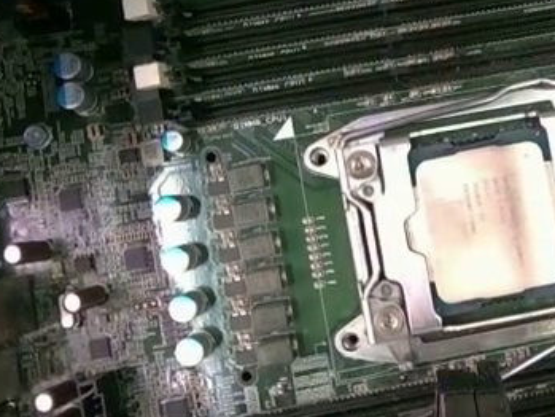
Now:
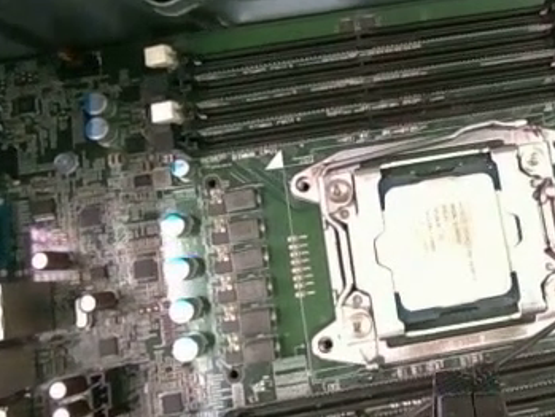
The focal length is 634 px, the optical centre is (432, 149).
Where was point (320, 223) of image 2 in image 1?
[340, 202]
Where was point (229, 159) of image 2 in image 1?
[231, 129]
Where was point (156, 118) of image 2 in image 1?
[141, 83]
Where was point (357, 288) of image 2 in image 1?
[385, 277]
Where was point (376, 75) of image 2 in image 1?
[400, 26]
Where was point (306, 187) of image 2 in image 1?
[322, 159]
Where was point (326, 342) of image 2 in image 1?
[351, 339]
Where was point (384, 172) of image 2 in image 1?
[413, 142]
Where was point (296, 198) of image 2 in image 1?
[311, 173]
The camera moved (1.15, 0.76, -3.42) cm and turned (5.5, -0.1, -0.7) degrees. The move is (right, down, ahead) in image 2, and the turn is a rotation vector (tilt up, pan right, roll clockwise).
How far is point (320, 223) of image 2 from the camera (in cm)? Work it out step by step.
Match in image 1: (340, 202)
Lens distortion: small
With the camera's turn undone = (340, 202) rotated by (-5.5, 0.1, 0.7) degrees = (339, 263)
Disparity in y = 263 - 223 = 40 px
Pixels from centre = 263 - 149 = 114 px
Depth = (focal length * move down - pixels from centre * move ahead) / disparity = (634 * 0.76 - 114 * (-3.42)) / 40 = (481.84 - (-389.88)) / 40 = 871.72 / 40 = 21.8 cm
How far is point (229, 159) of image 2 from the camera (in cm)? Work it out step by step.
Match in image 1: (231, 129)
Lens distortion: small
With the camera's turn undone = (231, 129) rotated by (-5.5, 0.1, 0.7) degrees = (232, 187)
Disparity in y = 187 - 159 = 28 px
Pixels from centre = 187 - 149 = 38 px
Depth = (focal length * move down - pixels from centre * move ahead) / disparity = (634 * 0.76 - 38 * (-3.42)) / 28 = (481.84 - (-129.96)) / 28 = 611.8 / 28 = 21.8 cm
